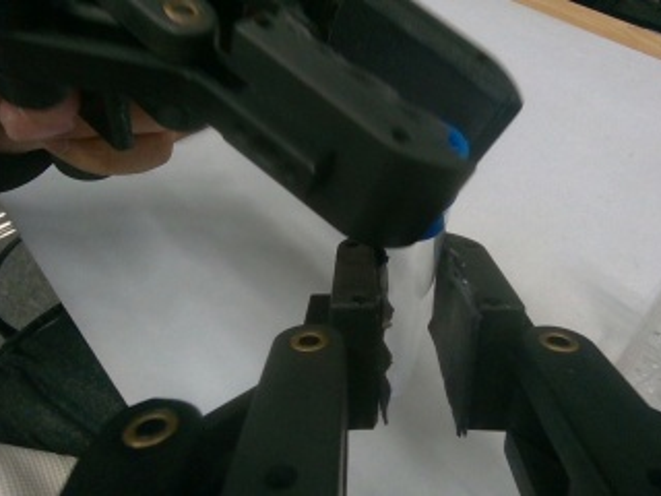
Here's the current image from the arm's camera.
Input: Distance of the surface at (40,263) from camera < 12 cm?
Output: No.
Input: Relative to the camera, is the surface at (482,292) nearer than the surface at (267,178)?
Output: Yes.
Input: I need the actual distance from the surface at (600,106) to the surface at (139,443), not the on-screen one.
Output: 40.6 cm.
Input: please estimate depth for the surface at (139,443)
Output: 5.7 cm.
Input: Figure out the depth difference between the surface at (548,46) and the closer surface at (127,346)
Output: 17.6 cm.
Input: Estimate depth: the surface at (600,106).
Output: 35.0 cm.
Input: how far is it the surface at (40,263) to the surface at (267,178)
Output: 14.1 cm.
